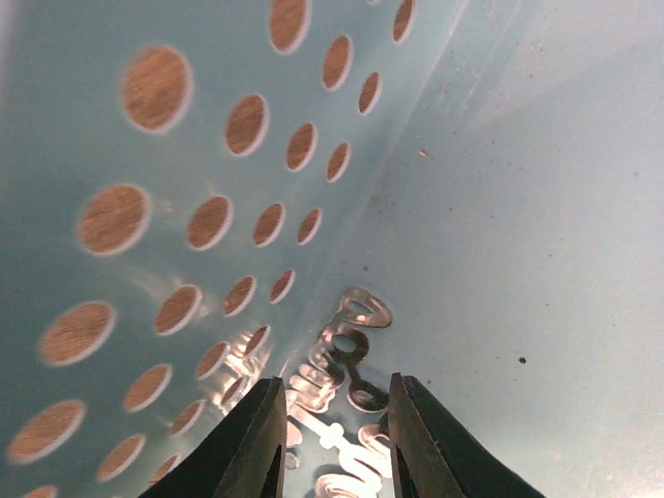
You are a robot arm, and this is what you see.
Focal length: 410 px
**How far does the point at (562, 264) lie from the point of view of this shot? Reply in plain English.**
The estimated depth of the point at (562, 264) from the camera is 90mm.

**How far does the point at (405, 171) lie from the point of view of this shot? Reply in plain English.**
The estimated depth of the point at (405, 171) from the camera is 99mm.

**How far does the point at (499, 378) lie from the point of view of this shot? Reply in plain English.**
The estimated depth of the point at (499, 378) from the camera is 96mm.

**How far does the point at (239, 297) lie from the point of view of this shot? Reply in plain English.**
The estimated depth of the point at (239, 297) from the camera is 76mm.

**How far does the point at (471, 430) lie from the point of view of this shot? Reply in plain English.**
The estimated depth of the point at (471, 430) from the camera is 100mm.

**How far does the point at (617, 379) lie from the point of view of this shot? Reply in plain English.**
The estimated depth of the point at (617, 379) from the camera is 88mm.

